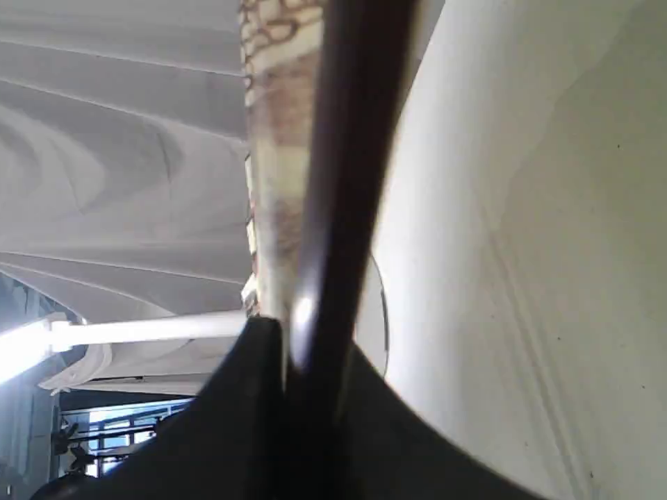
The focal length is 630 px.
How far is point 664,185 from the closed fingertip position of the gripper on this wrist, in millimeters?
194

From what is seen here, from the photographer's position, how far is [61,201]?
6.379 feet

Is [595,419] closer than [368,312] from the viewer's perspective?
Yes

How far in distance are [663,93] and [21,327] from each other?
54.1cm

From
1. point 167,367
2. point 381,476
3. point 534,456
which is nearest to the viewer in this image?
point 381,476

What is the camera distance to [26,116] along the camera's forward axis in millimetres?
1532

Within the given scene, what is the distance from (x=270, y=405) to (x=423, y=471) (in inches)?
1.00

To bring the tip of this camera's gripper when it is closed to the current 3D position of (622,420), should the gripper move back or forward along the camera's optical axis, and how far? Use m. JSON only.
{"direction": "forward", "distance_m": 0.167}

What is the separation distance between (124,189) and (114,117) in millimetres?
387

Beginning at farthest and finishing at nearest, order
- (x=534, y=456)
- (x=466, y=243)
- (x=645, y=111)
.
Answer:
(x=466, y=243) → (x=534, y=456) → (x=645, y=111)

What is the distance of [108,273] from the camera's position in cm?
249.6

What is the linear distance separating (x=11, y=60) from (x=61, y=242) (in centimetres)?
97.1

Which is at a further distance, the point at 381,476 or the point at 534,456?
the point at 534,456

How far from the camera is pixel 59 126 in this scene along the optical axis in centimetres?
158.2

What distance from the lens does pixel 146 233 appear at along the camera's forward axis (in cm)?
222.3

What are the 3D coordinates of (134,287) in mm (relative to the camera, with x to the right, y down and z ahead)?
(-841, 157, 2655)

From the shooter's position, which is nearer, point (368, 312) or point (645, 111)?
point (645, 111)

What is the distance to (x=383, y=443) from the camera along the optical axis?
0.076 metres

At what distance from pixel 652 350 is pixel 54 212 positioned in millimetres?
2016

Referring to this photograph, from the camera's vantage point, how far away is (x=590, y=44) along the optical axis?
29.0 cm

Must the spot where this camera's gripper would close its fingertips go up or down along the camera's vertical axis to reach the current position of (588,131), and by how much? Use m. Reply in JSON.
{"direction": "up", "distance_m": 0.077}

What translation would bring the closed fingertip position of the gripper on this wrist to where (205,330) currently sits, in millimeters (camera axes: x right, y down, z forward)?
(-129, 63, 552)

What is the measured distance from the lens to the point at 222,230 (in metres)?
2.250

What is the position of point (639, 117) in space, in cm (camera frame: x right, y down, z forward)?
(12.3, -5.4, 26.4)

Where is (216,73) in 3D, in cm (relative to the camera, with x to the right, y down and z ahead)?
(-27.5, -41.4, 146.2)

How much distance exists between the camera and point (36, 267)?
2.375 m

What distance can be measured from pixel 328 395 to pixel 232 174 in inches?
72.72
